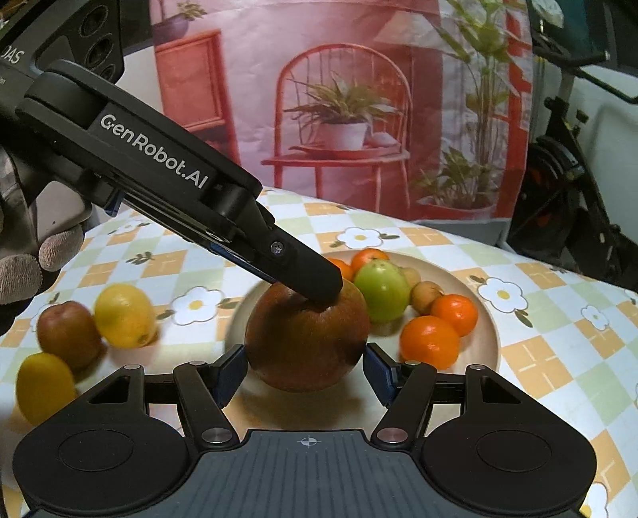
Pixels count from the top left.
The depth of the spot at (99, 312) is 8 in.
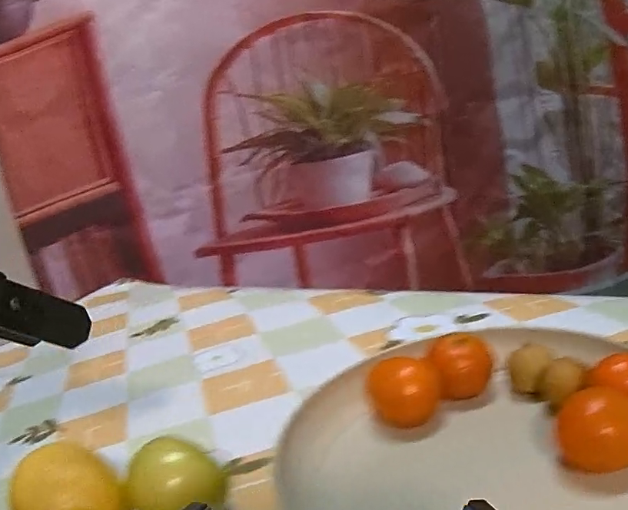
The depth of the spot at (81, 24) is 32 in.
